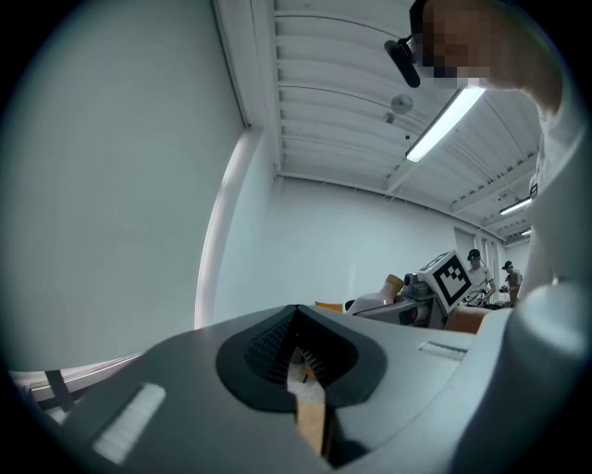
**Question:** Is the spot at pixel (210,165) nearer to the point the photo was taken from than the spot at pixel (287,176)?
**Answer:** Yes

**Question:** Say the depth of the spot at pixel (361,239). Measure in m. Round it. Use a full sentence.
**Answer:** The distance from the camera to the spot at pixel (361,239) comes out to 2.1 meters.

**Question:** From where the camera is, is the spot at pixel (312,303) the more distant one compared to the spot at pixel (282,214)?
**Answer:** No

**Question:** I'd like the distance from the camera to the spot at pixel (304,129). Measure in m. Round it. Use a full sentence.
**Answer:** The spot at pixel (304,129) is at a depth of 1.6 meters.

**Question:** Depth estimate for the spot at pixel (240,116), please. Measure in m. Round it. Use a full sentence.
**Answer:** The range from the camera to the spot at pixel (240,116) is 1.1 meters.

